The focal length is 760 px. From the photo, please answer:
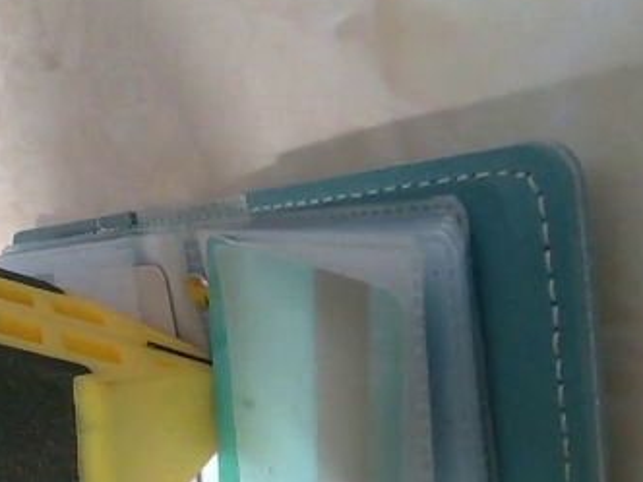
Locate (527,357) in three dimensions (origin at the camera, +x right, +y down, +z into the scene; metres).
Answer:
(0.025, 0.014, 0.092)

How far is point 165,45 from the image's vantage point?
145 mm

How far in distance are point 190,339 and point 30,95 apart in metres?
0.084

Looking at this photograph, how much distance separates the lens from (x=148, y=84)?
0.152 m

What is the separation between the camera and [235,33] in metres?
0.131

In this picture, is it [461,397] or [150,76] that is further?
[150,76]

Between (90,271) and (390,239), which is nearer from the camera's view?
(390,239)

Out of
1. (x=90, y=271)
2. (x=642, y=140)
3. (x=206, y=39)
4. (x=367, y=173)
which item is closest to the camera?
(x=642, y=140)

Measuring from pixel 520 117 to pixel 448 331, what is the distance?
0.090 ft

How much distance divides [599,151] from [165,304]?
0.090 m

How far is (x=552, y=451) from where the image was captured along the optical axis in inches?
3.57

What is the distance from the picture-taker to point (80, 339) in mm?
124

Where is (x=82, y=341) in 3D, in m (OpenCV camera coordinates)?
(-0.040, 0.017, 0.124)

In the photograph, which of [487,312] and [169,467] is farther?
[169,467]

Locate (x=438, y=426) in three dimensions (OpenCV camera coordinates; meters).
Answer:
(0.015, 0.024, 0.095)

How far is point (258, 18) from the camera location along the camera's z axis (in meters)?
0.126

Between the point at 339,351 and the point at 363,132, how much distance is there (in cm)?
3.3

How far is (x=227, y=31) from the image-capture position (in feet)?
0.433

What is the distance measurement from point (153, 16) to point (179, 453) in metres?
0.081

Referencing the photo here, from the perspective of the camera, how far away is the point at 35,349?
111mm

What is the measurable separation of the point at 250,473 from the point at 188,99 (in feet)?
0.224

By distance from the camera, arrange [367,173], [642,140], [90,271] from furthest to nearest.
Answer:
[90,271], [367,173], [642,140]

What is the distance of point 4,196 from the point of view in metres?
0.210
